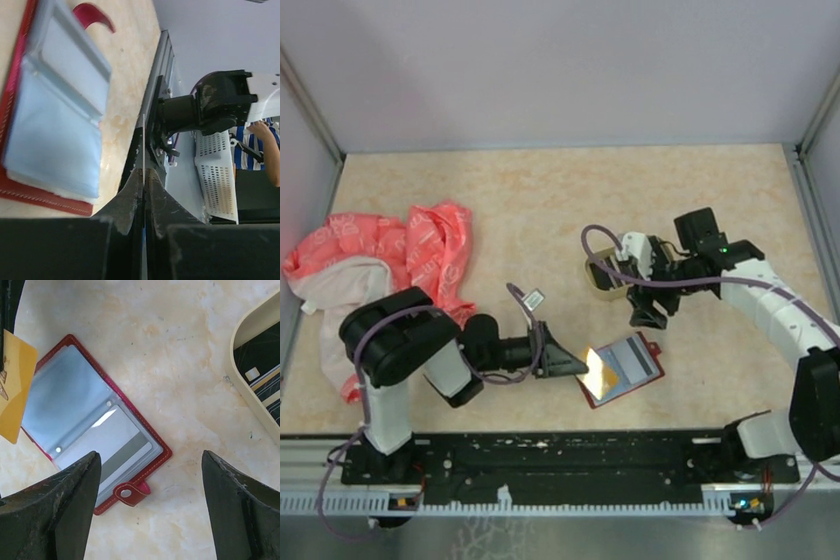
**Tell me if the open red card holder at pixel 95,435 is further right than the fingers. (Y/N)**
N

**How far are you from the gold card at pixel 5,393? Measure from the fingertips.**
12.8 centimeters

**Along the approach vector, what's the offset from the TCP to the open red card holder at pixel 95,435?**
6.6 centimeters

